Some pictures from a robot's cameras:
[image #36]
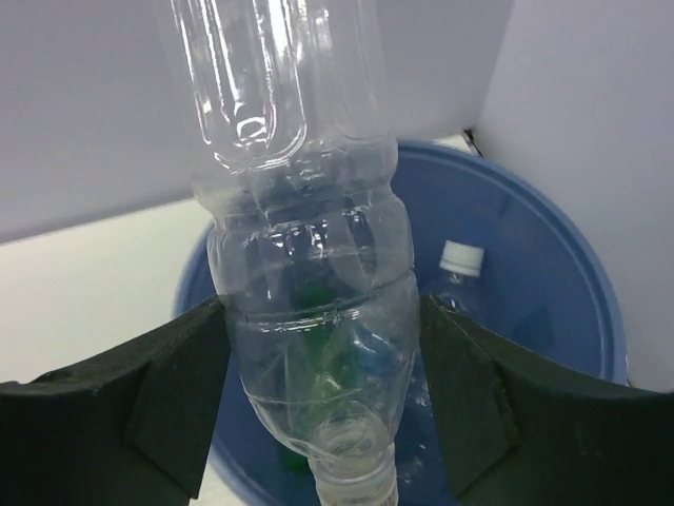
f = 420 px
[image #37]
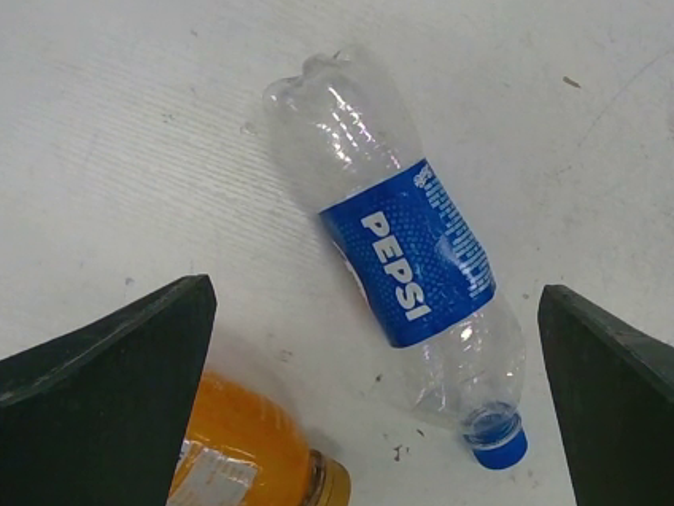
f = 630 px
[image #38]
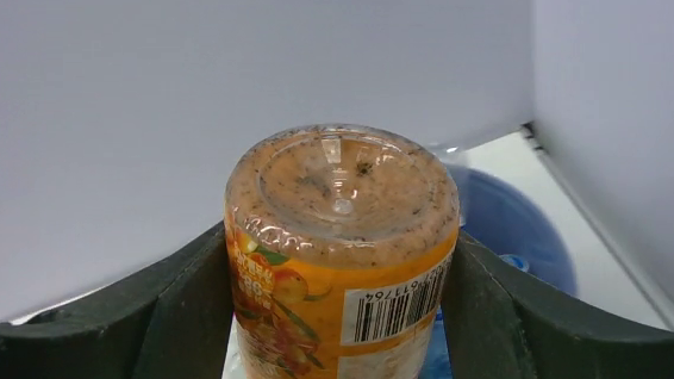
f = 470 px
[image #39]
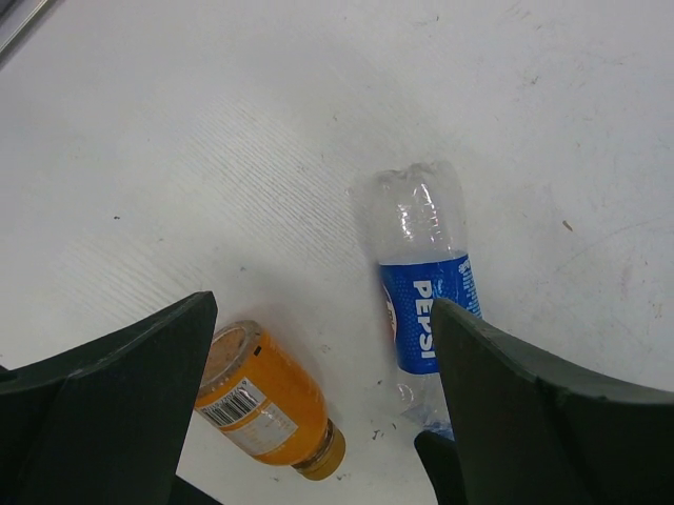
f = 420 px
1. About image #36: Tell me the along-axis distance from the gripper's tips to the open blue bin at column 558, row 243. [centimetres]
8.7 centimeters
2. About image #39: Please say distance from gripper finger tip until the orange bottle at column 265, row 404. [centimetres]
11.8 centimeters
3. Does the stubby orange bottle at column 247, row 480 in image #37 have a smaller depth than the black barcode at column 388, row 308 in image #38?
no
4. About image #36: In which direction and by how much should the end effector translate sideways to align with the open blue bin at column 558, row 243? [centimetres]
right by 14.1 centimeters
